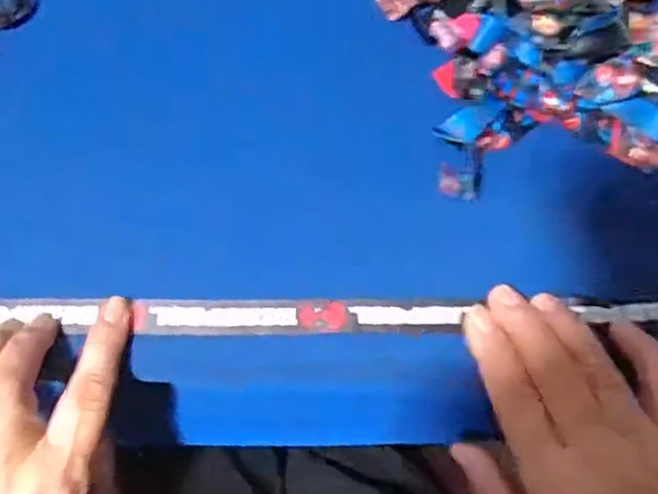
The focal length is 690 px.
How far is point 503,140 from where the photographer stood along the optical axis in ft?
1.25

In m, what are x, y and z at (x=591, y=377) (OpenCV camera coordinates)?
(0.127, 0.063, 0.334)

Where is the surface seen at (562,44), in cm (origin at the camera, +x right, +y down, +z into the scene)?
(12.9, -11.2, 38.5)

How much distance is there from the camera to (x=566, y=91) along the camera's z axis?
37.2cm

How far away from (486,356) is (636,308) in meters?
0.09

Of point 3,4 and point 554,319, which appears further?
point 3,4

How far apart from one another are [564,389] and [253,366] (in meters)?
0.17

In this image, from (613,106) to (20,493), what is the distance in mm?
368

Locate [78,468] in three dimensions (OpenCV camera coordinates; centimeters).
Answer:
(-12.2, 10.8, 33.3)

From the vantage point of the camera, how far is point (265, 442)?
41.9 centimetres

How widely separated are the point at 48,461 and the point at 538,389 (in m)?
0.24

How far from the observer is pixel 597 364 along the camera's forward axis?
0.34m

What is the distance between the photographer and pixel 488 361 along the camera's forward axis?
0.34 meters

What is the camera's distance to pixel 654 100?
391 mm

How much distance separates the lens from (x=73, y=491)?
0.33 meters

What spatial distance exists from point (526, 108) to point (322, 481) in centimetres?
29.2

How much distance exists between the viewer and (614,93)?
379 millimetres

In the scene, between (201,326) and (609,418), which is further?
(201,326)

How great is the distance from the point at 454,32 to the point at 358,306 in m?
0.16

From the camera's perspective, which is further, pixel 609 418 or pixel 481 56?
pixel 481 56

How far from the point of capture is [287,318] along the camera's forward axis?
365 mm
